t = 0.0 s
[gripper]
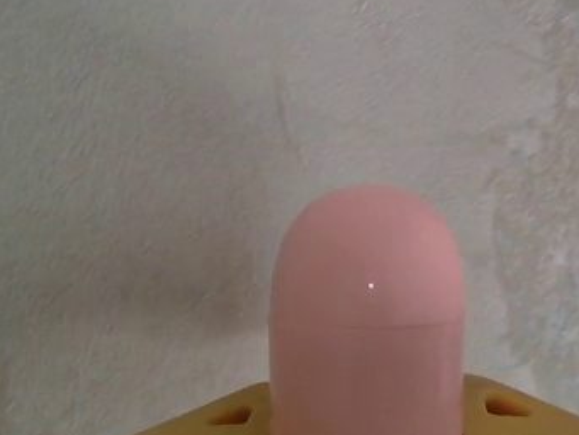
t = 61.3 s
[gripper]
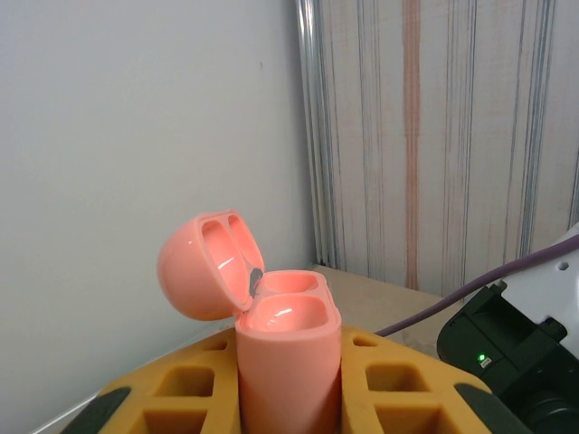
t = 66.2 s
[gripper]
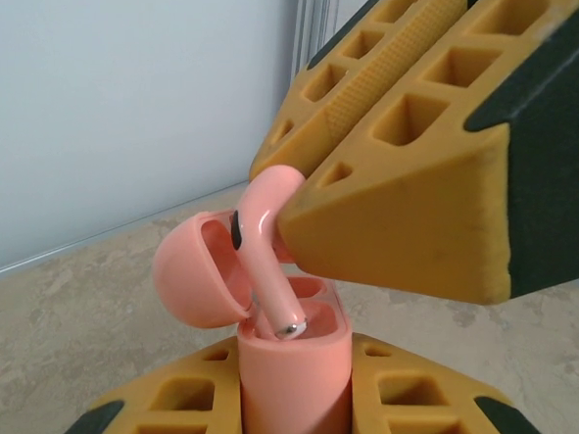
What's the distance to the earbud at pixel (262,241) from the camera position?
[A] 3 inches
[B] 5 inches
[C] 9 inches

A

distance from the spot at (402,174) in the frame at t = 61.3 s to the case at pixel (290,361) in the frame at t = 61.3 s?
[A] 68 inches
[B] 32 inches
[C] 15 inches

B

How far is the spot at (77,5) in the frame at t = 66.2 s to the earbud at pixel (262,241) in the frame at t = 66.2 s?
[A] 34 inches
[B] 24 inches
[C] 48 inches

B

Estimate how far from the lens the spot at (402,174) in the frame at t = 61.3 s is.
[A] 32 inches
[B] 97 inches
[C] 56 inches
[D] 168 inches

A

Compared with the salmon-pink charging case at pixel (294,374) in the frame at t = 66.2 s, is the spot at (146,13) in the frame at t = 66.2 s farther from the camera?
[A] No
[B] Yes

B

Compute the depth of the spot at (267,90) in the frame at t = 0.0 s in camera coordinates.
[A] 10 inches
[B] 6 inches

B

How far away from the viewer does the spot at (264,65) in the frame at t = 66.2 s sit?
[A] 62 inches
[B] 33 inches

B

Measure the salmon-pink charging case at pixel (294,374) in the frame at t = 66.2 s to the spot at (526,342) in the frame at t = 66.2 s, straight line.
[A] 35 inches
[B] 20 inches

B

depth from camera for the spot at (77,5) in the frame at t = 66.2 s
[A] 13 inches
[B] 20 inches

B

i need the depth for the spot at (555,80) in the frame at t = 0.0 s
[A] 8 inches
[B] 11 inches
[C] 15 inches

A

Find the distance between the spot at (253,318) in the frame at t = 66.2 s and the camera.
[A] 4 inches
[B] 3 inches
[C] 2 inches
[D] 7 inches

B

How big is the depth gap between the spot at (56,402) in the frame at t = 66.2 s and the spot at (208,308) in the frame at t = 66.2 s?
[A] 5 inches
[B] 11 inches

B

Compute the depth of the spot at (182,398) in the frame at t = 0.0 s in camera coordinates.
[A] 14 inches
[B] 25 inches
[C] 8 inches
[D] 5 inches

D

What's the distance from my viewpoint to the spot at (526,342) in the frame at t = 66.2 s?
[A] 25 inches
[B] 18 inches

B

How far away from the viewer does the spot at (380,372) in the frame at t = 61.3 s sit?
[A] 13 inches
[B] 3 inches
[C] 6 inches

B

